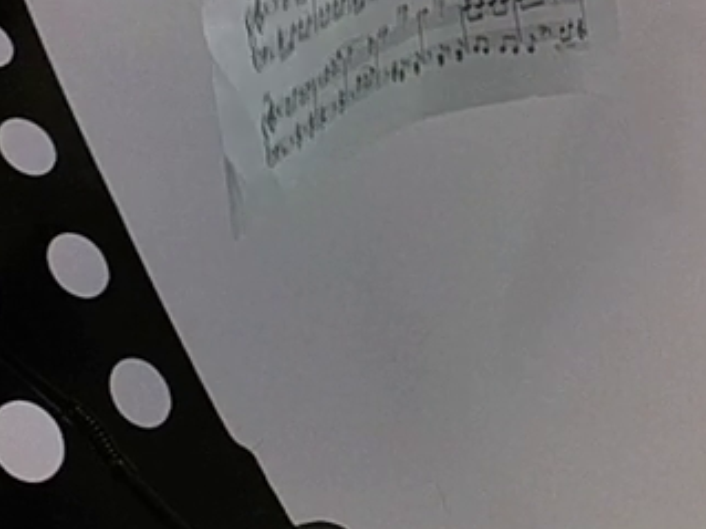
<question>Does the surface at x=162, y=277 appear deeper in the image than the surface at x=684, y=302?</question>
<answer>Yes.</answer>
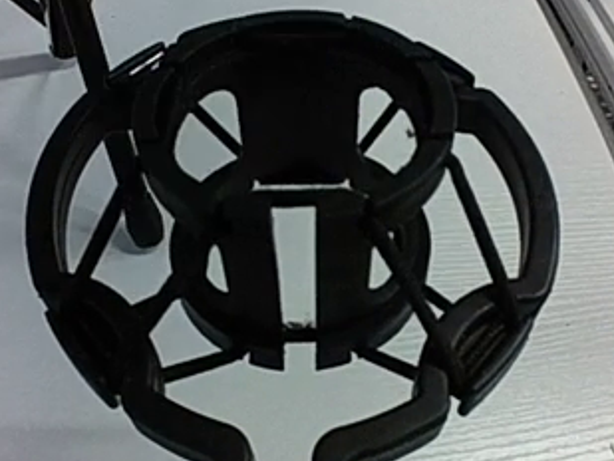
<question>Does the surface at x=308, y=96 appear deeper in the image than the surface at x=557, y=140?</question>
<answer>No.</answer>
